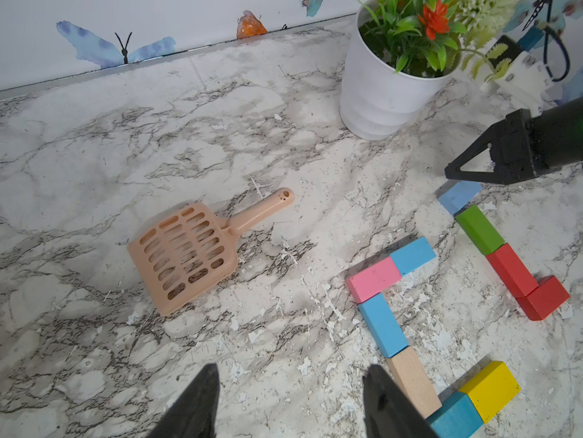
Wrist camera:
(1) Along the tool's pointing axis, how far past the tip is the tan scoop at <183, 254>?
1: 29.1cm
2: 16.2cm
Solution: 2
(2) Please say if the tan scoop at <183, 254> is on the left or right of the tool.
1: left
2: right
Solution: 1
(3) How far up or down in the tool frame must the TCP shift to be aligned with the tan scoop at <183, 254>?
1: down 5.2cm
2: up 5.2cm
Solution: 1
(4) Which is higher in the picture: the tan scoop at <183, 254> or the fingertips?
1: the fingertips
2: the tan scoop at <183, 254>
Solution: 2
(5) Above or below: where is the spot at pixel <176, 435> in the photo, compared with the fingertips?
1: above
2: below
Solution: 2
